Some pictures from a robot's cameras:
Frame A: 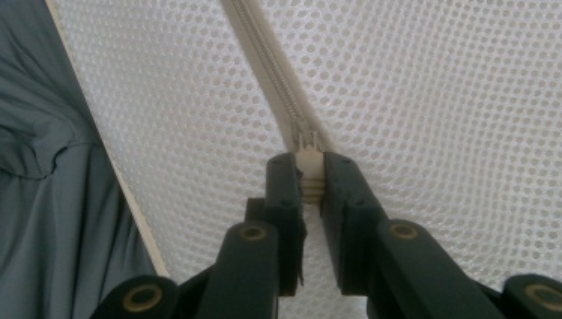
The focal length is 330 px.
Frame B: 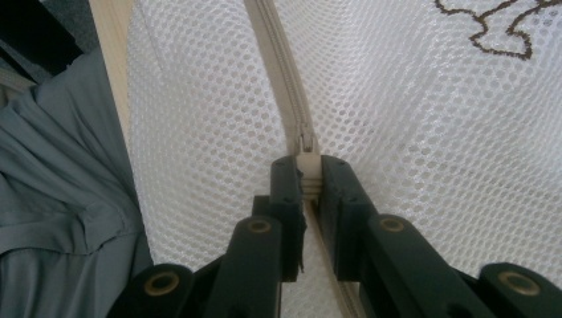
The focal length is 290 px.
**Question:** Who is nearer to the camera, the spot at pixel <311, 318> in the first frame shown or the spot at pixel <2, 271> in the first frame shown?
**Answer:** spot at pixel <311, 318> in the first frame shown

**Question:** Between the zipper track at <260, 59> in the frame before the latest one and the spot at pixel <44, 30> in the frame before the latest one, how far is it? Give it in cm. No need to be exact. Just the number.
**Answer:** 25

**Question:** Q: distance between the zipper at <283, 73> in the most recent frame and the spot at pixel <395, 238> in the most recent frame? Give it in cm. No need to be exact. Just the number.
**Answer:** 7

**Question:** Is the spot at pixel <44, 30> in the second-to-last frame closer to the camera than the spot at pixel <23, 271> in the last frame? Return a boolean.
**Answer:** False

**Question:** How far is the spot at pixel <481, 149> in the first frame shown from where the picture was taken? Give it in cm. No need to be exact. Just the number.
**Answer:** 13

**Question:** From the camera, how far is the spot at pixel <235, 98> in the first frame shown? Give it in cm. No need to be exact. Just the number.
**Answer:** 10

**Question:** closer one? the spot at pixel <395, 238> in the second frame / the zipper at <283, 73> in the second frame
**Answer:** spot at pixel <395, 238> in the second frame

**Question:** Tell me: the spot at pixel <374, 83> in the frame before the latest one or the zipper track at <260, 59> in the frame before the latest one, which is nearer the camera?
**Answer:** zipper track at <260, 59> in the frame before the latest one

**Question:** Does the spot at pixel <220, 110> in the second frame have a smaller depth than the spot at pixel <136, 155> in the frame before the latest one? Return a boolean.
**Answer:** True

